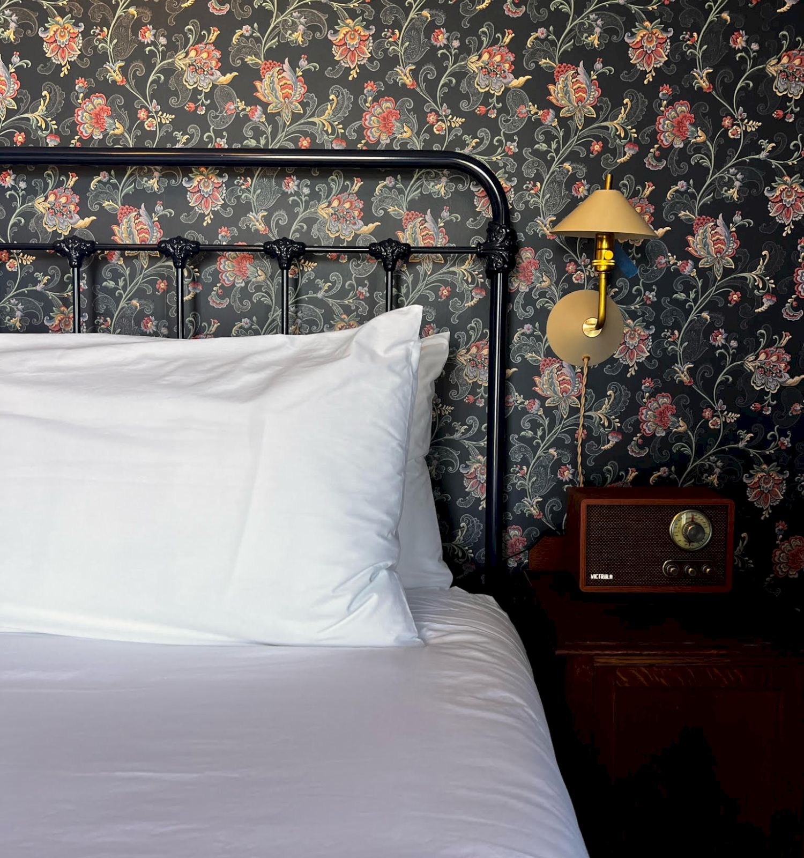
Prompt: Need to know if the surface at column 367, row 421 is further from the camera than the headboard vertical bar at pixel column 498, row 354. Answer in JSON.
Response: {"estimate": false}

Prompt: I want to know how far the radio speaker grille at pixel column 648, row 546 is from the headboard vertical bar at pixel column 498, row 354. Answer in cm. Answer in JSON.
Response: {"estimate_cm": 45}

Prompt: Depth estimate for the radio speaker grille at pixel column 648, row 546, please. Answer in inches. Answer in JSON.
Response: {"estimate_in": 87}

